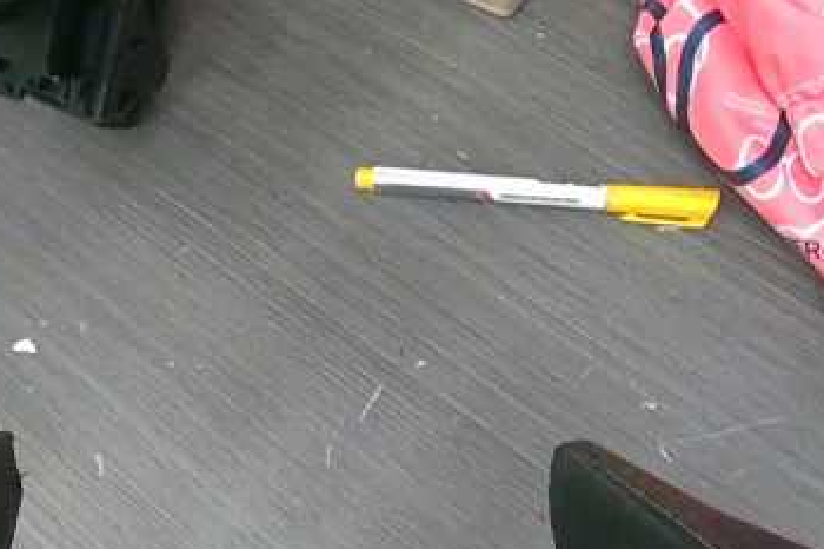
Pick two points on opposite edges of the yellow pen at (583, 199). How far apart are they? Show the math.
Real size ≈ 14.0 cm
Edge pixels: (355, 184), (715, 209)
Size in pixels = sqrt((715 - 355)^2 + (209 - 184)^2) = 361 px
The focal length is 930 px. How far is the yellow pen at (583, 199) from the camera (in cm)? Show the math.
Distance = focal length * real size / size in pixels = 930 * 14.0 / 361 = 36.1 cm
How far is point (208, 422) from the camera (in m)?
0.38
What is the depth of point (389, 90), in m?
0.40
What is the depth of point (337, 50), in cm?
41.1
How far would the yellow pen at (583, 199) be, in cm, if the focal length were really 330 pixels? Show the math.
Distance = focal length * real size / size in pixels = 330 * 14.0 / 361 = 12.8 cm
